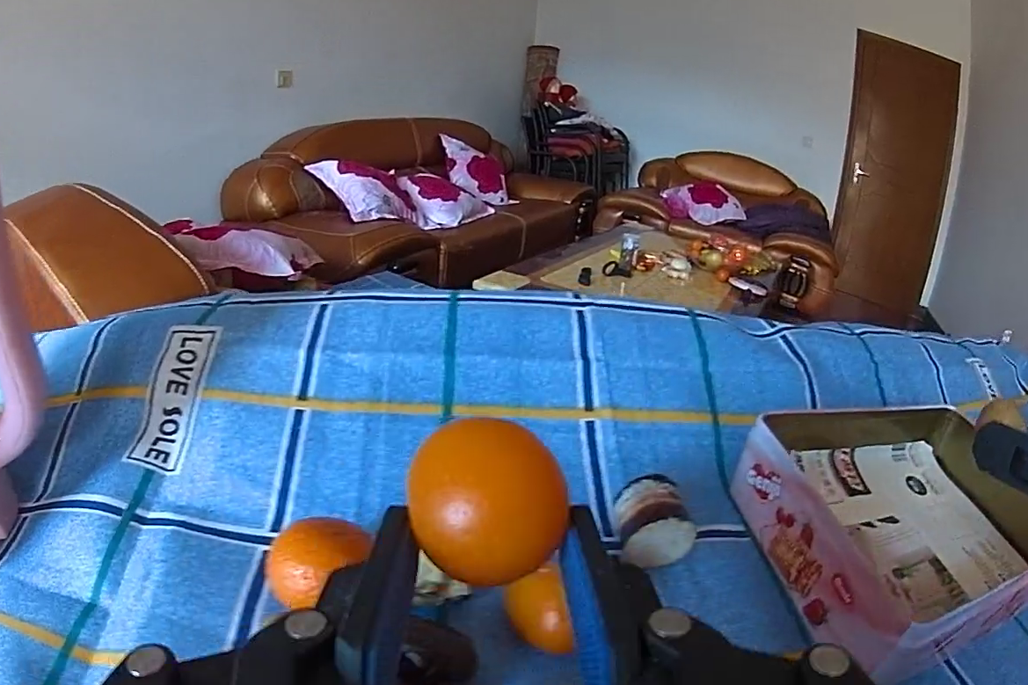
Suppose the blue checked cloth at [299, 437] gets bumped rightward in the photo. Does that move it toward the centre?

yes

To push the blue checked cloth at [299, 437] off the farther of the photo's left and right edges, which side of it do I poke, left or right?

left

